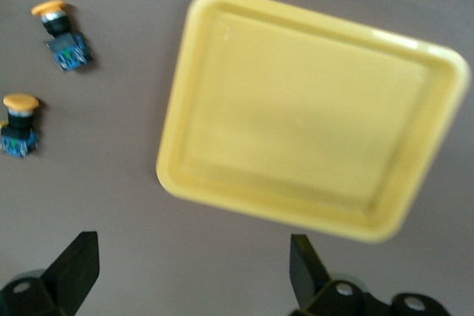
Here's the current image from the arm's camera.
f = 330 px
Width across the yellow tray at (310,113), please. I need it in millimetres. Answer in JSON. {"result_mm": 335}
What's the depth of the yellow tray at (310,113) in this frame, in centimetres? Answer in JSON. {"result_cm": 42.3}
